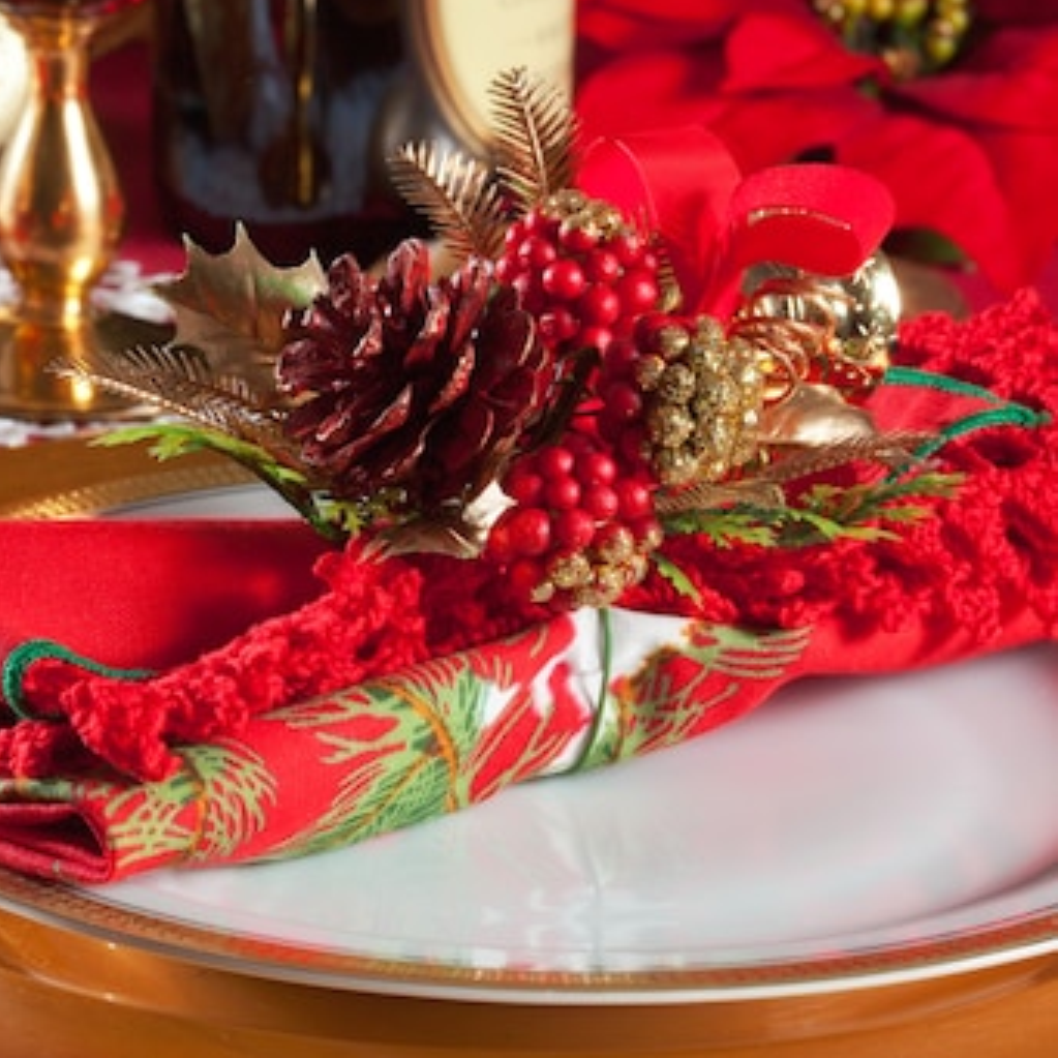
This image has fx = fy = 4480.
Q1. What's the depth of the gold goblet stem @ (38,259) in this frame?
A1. about 90.5 cm

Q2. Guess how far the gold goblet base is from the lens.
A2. about 89.2 cm

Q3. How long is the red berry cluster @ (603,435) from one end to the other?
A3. about 6.0 cm

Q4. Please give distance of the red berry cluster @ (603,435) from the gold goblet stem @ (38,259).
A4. about 25.9 cm

